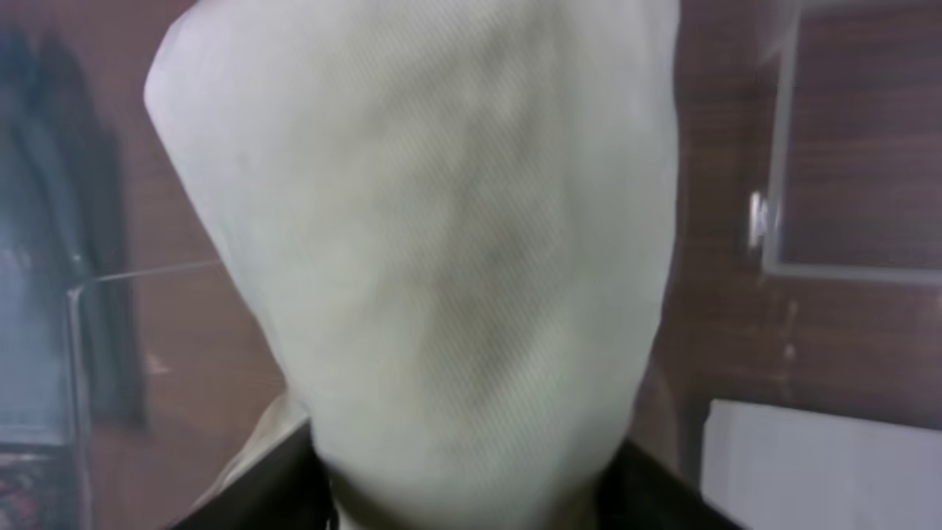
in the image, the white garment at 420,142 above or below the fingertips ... above
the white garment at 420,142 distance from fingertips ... 59 mm
